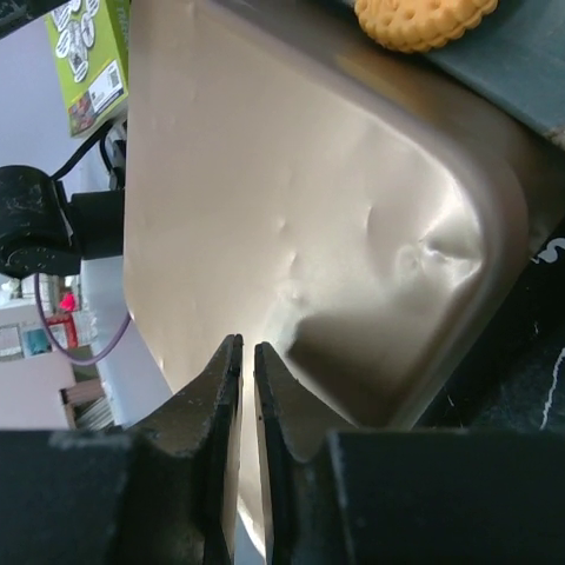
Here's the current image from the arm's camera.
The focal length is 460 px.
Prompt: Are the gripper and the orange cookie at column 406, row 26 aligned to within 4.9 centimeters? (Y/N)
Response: N.

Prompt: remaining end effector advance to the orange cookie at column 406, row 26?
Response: 5.0 centimeters.

